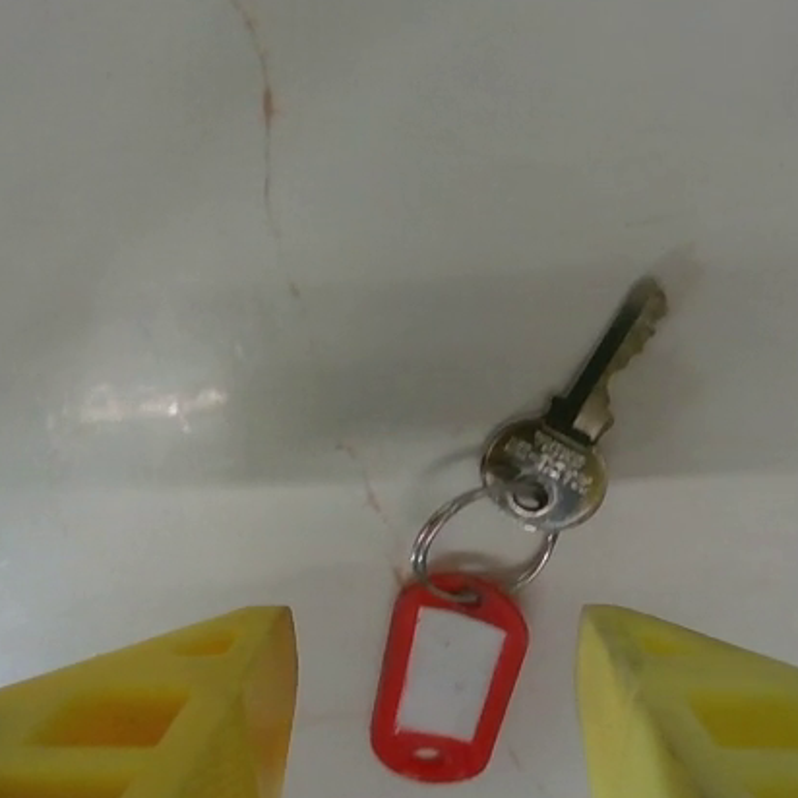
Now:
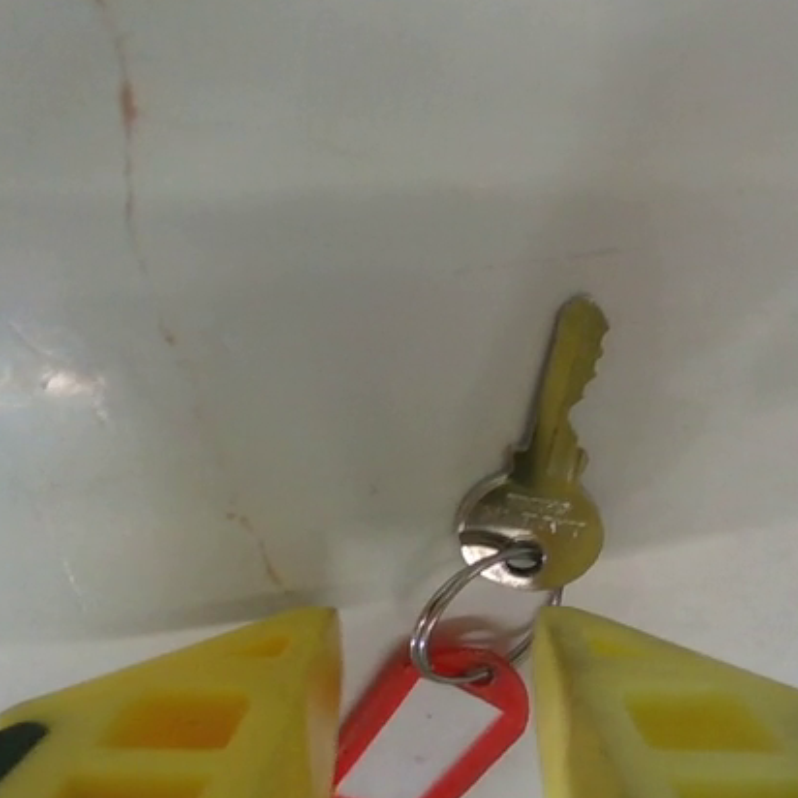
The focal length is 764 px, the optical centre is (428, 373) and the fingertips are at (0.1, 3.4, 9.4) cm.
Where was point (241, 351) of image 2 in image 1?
[352, 312]
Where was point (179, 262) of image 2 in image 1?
[305, 235]
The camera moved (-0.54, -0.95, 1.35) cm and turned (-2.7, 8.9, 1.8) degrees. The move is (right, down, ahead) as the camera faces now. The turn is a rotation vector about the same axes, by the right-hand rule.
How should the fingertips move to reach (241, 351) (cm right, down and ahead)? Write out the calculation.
Match in image 1: (352, 312)
Lens distortion: small
Without the rotation = (352, 312) rotated by (2.7, -8.9, -1.8) degrees = (226, 278)
Disparity in y = 278 - 351 = -73 px
Pixels from centre = 278 - 373 = -95 px
Depth = (focal length × move down - pixels from centre × move ahead) / disparity = (764 × (-0.95) - (-95) × 1.35) / (-73) = (-725.8 - (-128.25)) / (-73) = -597.55 / (-73) = 8.2 cm
Right of the camera = (x - centre x) × depth / focal length = (241 - 428) × 8.2 / 764 = -2.0 cm
Down from the camera = (y - centre y) × depth / focal length = (351 - 373) × 8.2 / 764 = -0.2 cm
Offset = (right, down, depth) - fingertips = (-2.0, -0.2, 8.2) - (0.1, 3.4, 9.4) = (-2.1, -3.6, -1.2) cm
Between the fingers? no
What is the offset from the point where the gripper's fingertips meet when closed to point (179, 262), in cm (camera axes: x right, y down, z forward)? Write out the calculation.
Match in image 1: (305, 235)
Lens distortion: small
Without the rotation = (305, 235) rotated by (2.7, -8.9, -1.8) degrees = (172, 197)
Disparity in y = 197 - 262 = -65 px
Pixels from centre = 197 - 373 = -176 px
Depth = (focal length × move down - pixels from centre × move ahead) / disparity = (764 × (-0.95) - (-176) × 1.35) / (-65) = (-725.8 - (-237.6)) / (-65) = -488.2 / (-65) = 7.5 cm
Right of the camera = (x - centre x) × depth / focal length = (179 - 428) × 7.5 / 764 = -2.4 cm
Down from the camera = (y - centre y) × depth / focal length = (262 - 373) × 7.5 / 764 = -1.1 cm
Offset = (right, down, depth) - fingertips = (-2.4, -1.1, 7.5) - (0.1, 3.4, 9.4) = (-2.5, -4.5, -1.9) cm
Between the fingers? no
